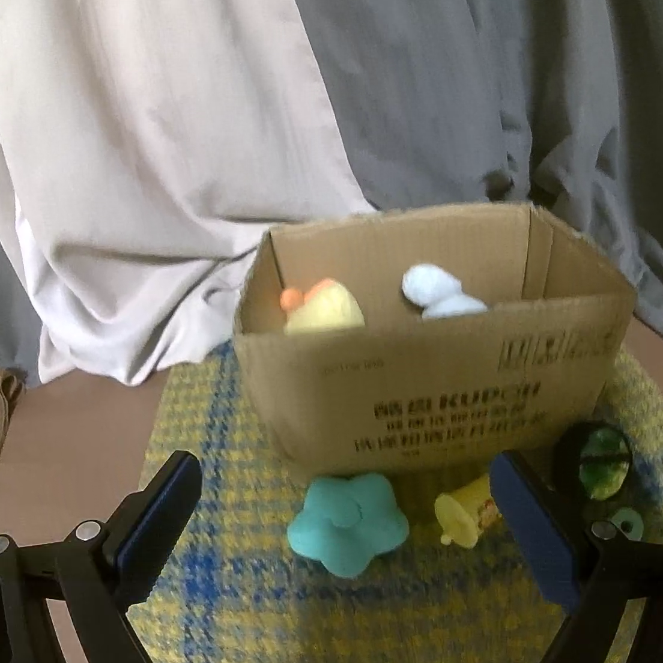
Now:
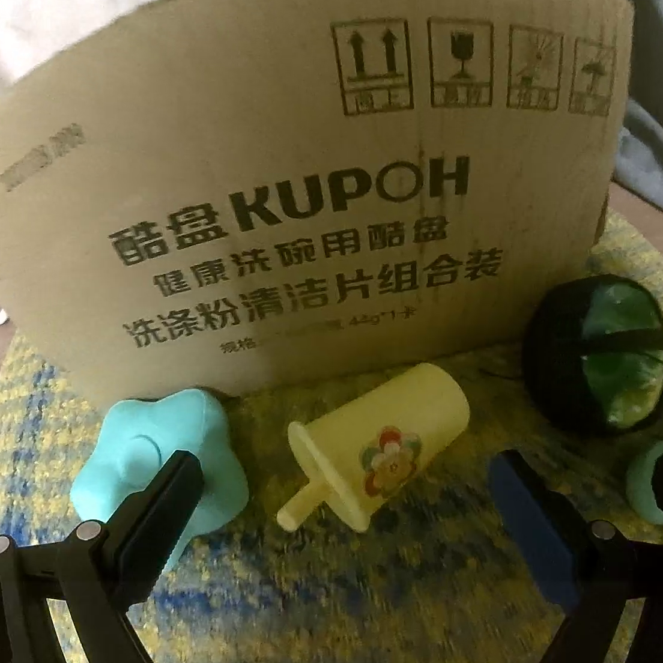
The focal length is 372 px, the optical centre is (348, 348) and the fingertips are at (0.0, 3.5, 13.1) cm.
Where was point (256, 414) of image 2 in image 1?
[404, 487]
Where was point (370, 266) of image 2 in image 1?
[487, 423]
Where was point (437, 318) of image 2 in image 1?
[510, 441]
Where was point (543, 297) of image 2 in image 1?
[565, 429]
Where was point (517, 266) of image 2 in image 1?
[555, 418]
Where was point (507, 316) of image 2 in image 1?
[545, 439]
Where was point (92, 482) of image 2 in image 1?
[310, 528]
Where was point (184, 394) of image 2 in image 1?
[371, 477]
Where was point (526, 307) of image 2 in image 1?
[556, 435]
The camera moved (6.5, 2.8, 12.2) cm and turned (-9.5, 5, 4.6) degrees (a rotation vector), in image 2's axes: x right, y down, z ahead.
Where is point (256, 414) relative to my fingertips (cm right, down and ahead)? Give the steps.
Match in image 1: (404, 487)
Lens distortion: too large to triangulate
Depth by eye ≈ 15.4 cm
Right of the camera = (x - centre x) * depth / focal length = (256 - 348) * 15.4 / 372 = -3.8 cm
Down from the camera = (y - centre y) * depth / focal length = (414 - 348) * 15.4 / 372 = 2.7 cm
Offset = (right, down, depth) - fingertips = (-3.8, 2.7, 15.4) - (0.0, 3.5, 13.1) = (-3.8, -0.8, 2.3) cm
If I closed now, would that point be between the fingertips? no
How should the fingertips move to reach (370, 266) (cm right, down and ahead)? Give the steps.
Match in image 1: (487, 423)
Lens distortion: too large to triangulate
Depth by eye ≈ 11.1 cm
Right of the camera = (x - centre x) * depth / focal length = (370 - 348) * 11.1 / 372 = 0.7 cm
Down from the camera = (y - centre y) * depth / focal length = (266 - 348) * 11.1 / 372 = -2.4 cm
Offset = (right, down, depth) - fingertips = (0.7, -2.4, 11.1) - (0.0, 3.5, 13.1) = (0.7, -5.9, -2.0) cm
If I closed now, would that point be between the fingertips? no
